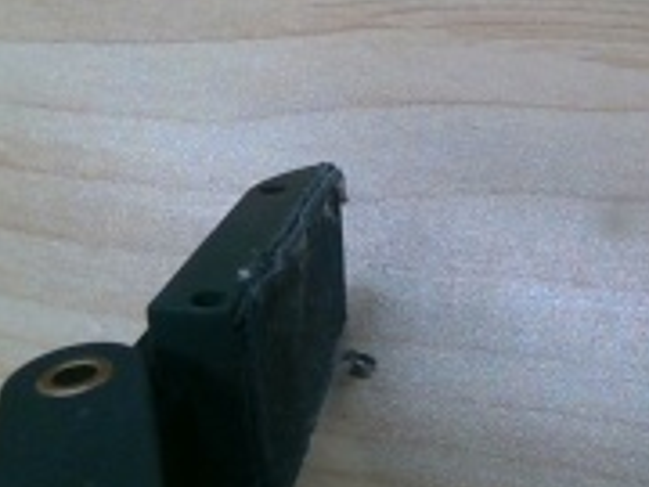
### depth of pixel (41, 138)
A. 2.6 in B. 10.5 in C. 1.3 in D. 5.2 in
D

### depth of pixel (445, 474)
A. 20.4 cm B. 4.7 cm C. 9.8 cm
C

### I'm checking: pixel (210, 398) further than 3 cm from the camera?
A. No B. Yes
B

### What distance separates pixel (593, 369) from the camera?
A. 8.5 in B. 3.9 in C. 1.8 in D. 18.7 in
B

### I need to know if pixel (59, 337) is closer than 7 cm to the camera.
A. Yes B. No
B

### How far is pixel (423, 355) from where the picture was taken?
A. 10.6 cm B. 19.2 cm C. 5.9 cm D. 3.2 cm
A

